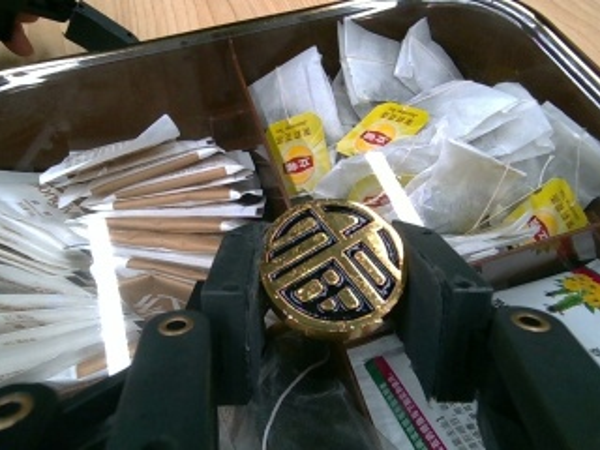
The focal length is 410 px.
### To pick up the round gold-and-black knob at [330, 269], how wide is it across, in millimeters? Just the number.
29

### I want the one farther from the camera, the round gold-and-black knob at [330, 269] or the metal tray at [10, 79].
metal tray

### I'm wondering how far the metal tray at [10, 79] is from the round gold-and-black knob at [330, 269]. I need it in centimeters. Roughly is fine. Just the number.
15

